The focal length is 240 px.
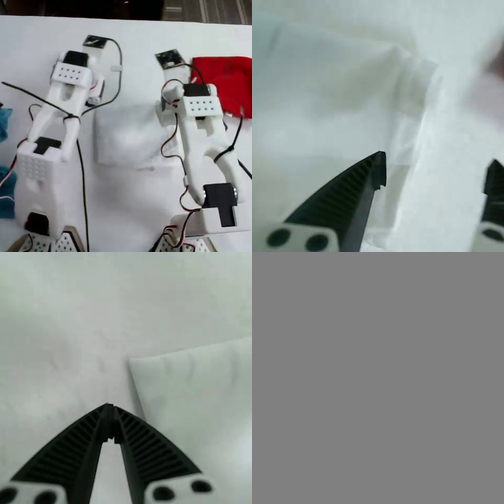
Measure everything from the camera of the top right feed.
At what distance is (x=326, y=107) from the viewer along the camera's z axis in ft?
0.599

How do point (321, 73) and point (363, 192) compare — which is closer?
point (363, 192)

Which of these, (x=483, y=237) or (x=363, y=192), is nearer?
(x=483, y=237)

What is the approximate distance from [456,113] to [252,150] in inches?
6.29

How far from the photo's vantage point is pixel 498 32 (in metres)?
0.162

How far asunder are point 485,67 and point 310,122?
0.450 ft

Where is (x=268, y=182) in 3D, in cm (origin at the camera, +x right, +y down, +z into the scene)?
(-8.7, 4.5, 19.8)

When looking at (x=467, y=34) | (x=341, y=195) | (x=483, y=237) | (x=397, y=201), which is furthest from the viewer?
(x=397, y=201)

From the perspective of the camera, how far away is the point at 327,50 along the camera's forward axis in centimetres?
17.3

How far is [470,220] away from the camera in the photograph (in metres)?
0.195

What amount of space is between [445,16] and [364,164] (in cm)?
11.9

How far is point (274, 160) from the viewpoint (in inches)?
7.63

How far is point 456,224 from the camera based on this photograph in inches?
7.76

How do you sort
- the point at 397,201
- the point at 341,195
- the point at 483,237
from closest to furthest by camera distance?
1. the point at 483,237
2. the point at 341,195
3. the point at 397,201

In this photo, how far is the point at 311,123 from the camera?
7.31 inches

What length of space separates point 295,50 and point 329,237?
0.140 m

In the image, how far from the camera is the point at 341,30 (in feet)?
0.556

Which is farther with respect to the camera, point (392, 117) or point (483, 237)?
point (392, 117)

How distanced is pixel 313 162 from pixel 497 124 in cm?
14.7

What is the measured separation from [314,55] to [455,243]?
19.1 centimetres

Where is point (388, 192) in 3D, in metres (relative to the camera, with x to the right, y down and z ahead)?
(0.009, 0.055, 0.194)

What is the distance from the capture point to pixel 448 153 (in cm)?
18.4

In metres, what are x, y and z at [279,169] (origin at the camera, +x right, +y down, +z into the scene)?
(-0.078, 0.035, 0.195)
